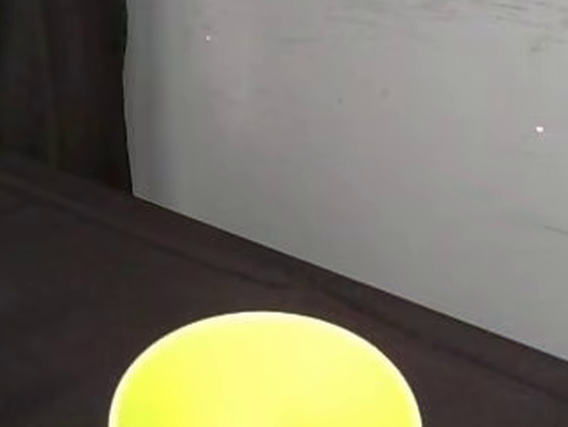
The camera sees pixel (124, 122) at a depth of 814 millimetres.
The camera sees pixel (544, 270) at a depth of 680 millimetres.
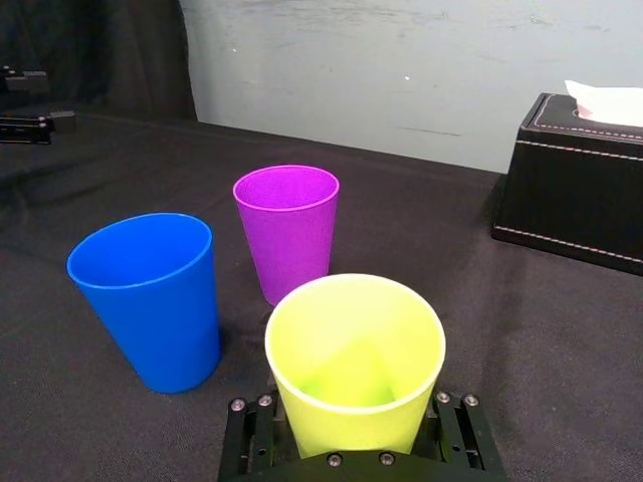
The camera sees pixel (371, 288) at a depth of 157 millimetres.
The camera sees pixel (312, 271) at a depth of 247 millimetres.
